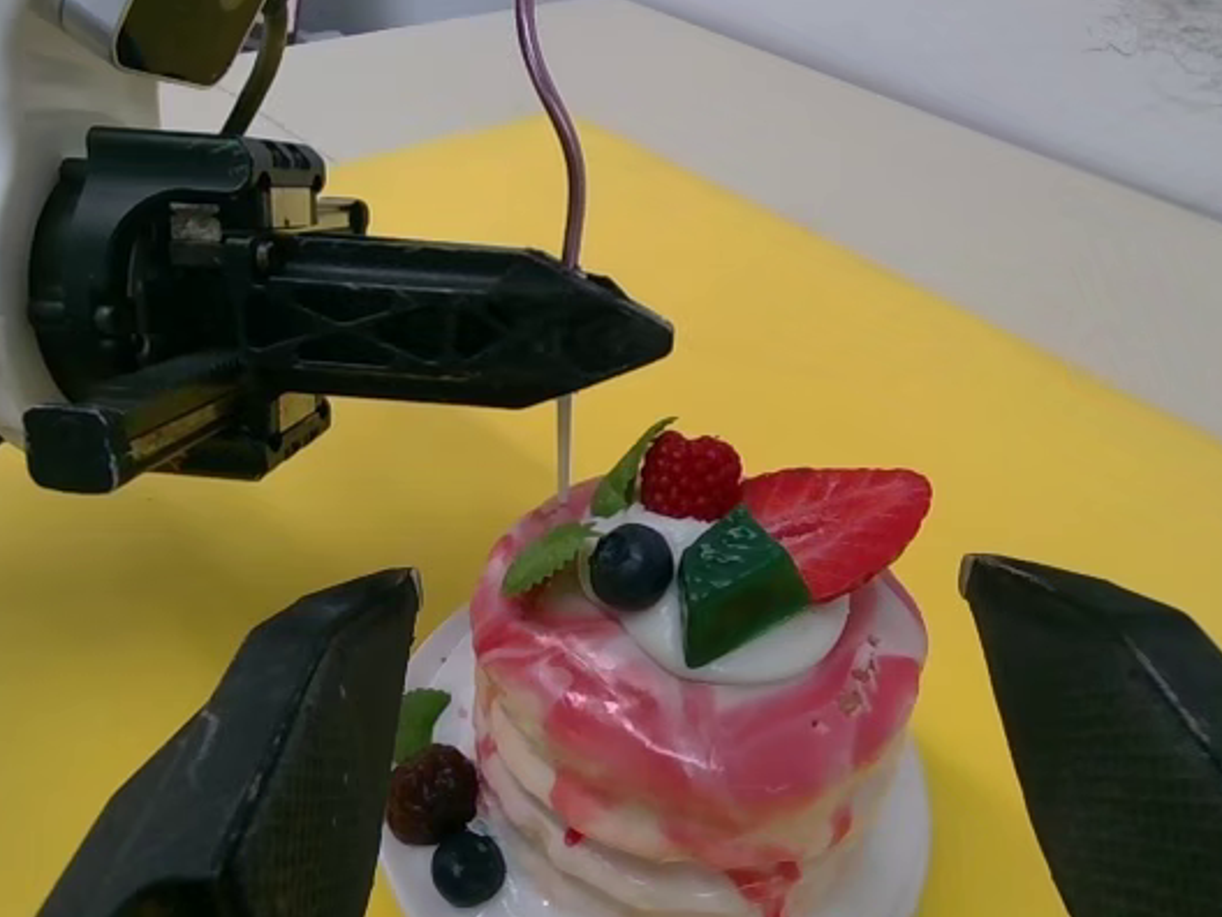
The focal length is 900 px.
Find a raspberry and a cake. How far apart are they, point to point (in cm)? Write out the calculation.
Raspberry: at (693, 475), depth ≈ 16.0 cm
Cake: at (702, 640), depth ≈ 14.4 cm
Gap across the image ≈ 2.7 cm
Depth gap = 16.0 - 14.4 = 1.6 cm
Total distance = sqrt(gap across the image^2 + depth gap^2) = sqrt(2.7^2 + 1.6^2) = 3.1 cm
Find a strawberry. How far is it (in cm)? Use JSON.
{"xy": [845, 522], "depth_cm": 15.5}
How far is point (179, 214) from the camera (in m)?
0.15
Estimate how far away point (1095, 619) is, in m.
0.08
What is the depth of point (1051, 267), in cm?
46.1
